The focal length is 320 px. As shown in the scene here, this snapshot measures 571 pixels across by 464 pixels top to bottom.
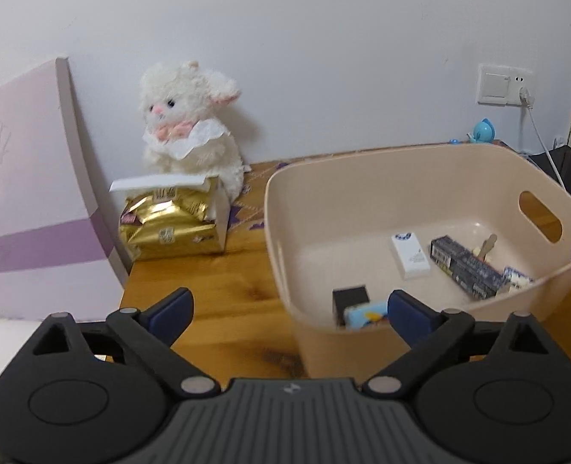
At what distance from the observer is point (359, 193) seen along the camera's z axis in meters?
0.343

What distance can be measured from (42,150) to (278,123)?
445mm

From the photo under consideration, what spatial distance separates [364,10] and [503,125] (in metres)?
0.419

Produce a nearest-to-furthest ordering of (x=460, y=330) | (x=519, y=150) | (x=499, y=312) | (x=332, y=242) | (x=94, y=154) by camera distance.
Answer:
1. (x=460, y=330)
2. (x=499, y=312)
3. (x=332, y=242)
4. (x=94, y=154)
5. (x=519, y=150)

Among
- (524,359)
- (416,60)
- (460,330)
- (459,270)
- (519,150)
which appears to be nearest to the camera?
(524,359)

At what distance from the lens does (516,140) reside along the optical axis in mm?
602

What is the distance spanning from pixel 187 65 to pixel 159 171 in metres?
0.163

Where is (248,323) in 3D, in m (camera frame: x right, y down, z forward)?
(-0.038, 0.094, 0.317)

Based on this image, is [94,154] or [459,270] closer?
[459,270]

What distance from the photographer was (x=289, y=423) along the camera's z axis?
5.1cm

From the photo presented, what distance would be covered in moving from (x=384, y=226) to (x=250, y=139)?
0.311 meters

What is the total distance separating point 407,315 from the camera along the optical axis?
0.118 meters

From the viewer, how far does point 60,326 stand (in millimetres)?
78

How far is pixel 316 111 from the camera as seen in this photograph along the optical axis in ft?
1.769

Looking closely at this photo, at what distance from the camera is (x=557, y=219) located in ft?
1.198

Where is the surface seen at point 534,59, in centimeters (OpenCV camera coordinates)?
(56.8, -38.6, 47.3)

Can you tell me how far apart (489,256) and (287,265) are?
0.249 m

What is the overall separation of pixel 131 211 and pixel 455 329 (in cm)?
40.0

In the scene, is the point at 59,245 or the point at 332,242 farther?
the point at 59,245

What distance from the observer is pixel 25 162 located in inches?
17.31

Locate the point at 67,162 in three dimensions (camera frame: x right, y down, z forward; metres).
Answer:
(-0.384, -0.116, 0.451)

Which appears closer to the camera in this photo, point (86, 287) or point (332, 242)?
point (332, 242)

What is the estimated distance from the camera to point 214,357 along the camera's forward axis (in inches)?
11.32
